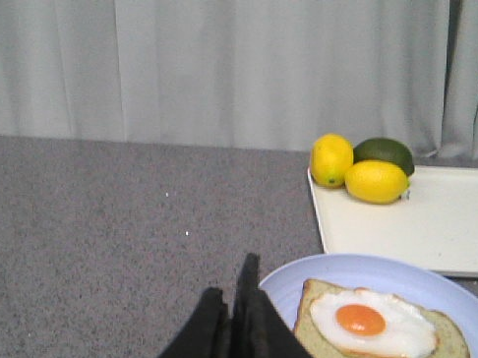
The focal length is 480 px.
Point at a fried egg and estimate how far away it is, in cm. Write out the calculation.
Pixel: (371, 325)
Endpoints: (310, 313), (437, 338)
Apparent span = √((437 - 310)² + (338 - 313)²) = 129 px
True span ≈ 10.2 cm
Depth = focal length × true span / apparent span = 480 × 10.2 / 129 = 38.0 cm
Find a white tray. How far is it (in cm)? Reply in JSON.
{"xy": [465, 221], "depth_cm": 62.2}
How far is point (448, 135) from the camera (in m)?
0.785
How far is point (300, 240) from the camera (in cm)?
56.6
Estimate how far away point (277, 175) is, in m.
0.716
